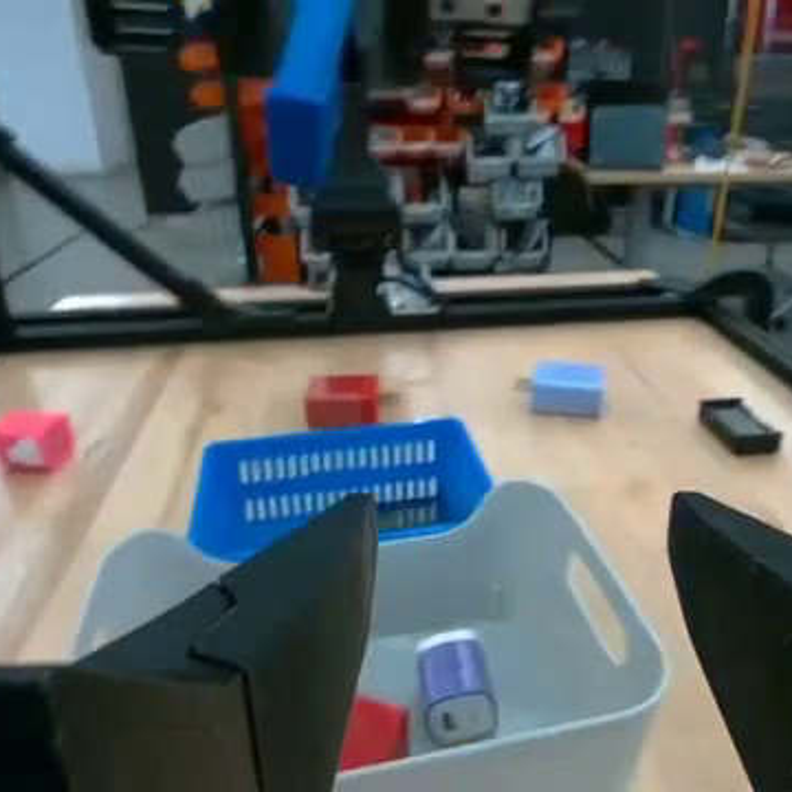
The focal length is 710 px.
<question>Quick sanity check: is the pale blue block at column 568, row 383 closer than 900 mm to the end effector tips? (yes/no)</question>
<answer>Yes</answer>
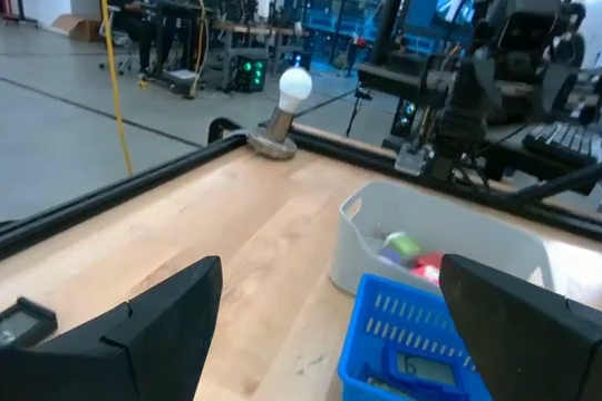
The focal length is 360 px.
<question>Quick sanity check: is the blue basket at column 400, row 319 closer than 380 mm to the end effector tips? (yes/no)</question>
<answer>Yes</answer>
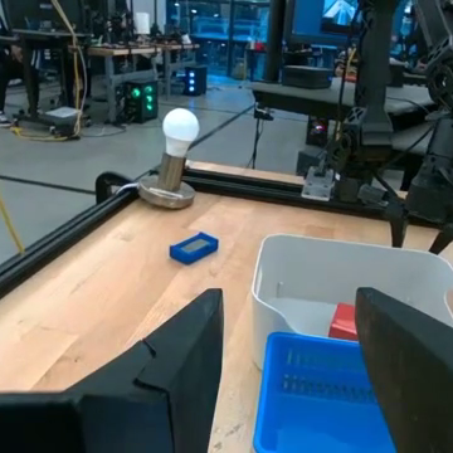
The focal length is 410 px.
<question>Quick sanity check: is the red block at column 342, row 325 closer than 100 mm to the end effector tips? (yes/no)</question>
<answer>No</answer>
